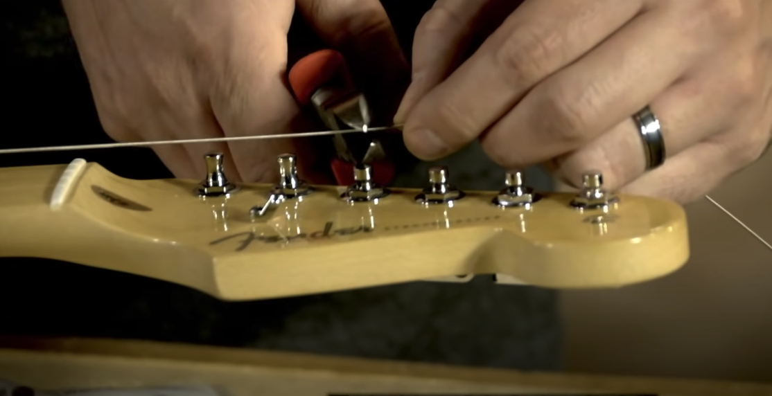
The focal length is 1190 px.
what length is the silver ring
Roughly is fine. About 0.02 m.
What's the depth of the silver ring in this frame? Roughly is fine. About 0.39 m.
